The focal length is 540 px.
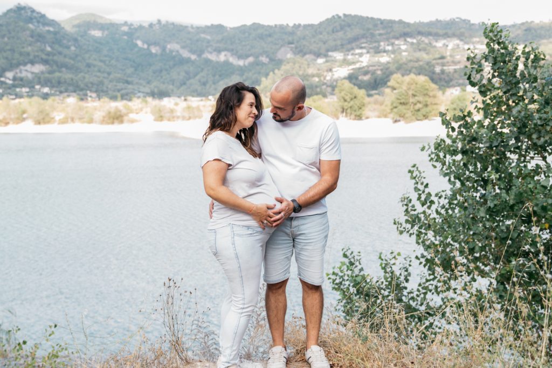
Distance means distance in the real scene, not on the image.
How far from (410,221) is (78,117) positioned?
2458 inches

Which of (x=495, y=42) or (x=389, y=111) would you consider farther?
(x=389, y=111)

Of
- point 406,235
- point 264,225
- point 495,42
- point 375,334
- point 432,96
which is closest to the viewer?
point 264,225

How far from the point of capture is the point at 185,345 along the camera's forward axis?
3.73 metres

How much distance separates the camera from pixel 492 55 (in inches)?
144

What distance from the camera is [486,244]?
372 centimetres

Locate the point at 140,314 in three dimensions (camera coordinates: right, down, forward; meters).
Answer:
(-1.75, 1.68, 7.01)

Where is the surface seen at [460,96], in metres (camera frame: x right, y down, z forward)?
(17.91, -8.47, 52.69)

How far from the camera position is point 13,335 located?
217 inches

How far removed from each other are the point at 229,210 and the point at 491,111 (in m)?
2.27

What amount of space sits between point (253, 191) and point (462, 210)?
2.04 meters

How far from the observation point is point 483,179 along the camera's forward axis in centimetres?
380

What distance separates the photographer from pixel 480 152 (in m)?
3.75

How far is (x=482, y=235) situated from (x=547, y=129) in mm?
797

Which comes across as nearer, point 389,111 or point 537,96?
point 537,96

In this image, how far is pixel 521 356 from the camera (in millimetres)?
2436

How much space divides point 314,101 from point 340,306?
52.9 m

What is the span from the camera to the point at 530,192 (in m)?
3.35

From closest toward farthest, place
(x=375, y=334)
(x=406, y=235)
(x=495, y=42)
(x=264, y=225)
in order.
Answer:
1. (x=264, y=225)
2. (x=375, y=334)
3. (x=495, y=42)
4. (x=406, y=235)

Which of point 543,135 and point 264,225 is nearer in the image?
point 264,225

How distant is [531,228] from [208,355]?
2.18m

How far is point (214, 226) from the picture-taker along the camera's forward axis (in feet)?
7.98

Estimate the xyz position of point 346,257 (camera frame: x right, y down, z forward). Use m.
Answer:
(0.56, 0.58, 4.27)
